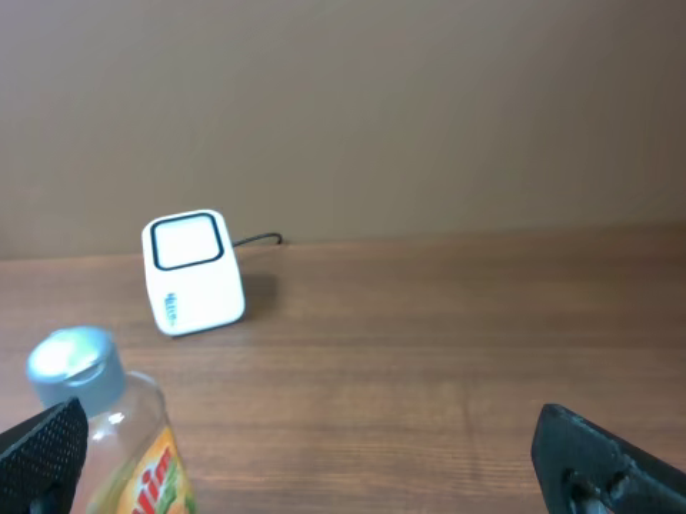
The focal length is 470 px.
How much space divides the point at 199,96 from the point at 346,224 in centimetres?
24.4

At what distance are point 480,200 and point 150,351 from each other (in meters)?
0.42

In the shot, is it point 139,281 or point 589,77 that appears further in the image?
point 139,281

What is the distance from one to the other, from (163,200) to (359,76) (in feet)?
1.00

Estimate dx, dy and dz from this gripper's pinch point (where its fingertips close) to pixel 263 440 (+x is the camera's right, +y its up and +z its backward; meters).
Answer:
(-0.050, -0.098, -0.236)

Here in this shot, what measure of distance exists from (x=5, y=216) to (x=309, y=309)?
49.1 cm

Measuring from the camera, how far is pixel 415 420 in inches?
13.41

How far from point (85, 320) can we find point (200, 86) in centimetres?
30.2

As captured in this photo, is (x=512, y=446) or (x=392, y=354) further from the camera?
(x=392, y=354)

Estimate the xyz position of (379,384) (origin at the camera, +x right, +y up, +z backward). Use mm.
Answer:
(29, -103, -376)

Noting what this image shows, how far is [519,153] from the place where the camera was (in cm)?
56.5

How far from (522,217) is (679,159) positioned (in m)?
0.18

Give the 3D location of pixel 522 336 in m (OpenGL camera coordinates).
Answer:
(0.158, -0.070, -0.422)

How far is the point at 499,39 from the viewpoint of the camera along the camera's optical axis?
0.51 metres

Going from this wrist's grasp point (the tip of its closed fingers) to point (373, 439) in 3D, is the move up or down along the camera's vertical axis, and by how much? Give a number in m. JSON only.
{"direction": "down", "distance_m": 0.093}

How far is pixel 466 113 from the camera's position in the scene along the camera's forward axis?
21.49 inches

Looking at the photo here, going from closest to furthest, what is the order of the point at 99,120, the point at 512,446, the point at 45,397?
the point at 45,397
the point at 512,446
the point at 99,120

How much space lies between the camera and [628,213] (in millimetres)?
595

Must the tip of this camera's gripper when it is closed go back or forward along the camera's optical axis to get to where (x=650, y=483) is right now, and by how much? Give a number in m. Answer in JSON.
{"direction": "back", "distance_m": 0.027}

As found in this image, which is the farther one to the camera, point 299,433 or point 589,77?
point 589,77

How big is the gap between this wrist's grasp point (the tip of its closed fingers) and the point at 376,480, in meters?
0.23

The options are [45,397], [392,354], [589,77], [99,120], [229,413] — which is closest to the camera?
[45,397]

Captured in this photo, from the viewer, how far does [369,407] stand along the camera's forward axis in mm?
354

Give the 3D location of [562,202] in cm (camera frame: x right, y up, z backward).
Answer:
(27.0, 6.8, -59.2)

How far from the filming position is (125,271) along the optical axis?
0.60 metres

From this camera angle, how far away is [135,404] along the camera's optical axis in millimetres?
181

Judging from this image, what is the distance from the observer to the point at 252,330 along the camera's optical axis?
45.6 cm
